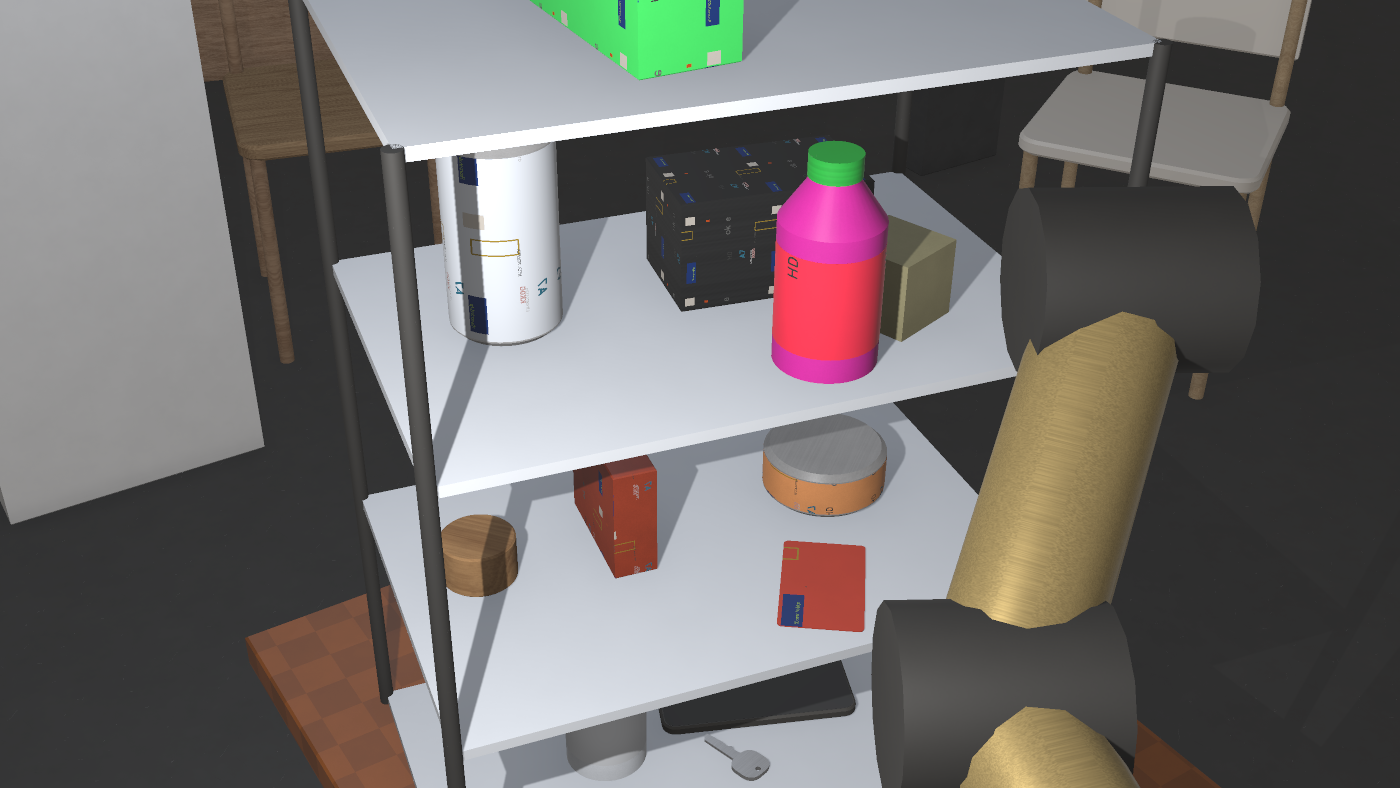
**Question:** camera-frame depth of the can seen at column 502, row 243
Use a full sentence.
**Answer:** The can seen at column 502, row 243 sits 854 mm from the camera.

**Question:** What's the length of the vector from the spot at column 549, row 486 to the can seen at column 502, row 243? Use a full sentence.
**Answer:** Measured in 3D, the distance from the spot at column 549, row 486 to the can seen at column 502, row 243 is 276 mm.

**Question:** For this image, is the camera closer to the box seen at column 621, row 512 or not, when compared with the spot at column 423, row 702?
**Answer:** yes

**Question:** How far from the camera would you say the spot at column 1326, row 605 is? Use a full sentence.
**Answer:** The spot at column 1326, row 605 appears at a camera distance of 2490 mm.

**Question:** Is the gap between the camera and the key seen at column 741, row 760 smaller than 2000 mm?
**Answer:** yes

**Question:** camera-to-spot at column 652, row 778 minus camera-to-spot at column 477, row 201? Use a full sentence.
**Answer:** How much farther the spot at column 652, row 778 is than the spot at column 477, row 201 from the camera: 261 mm.

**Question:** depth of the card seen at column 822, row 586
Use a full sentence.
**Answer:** The card seen at column 822, row 586 lies at roughly 997 mm from the camera.

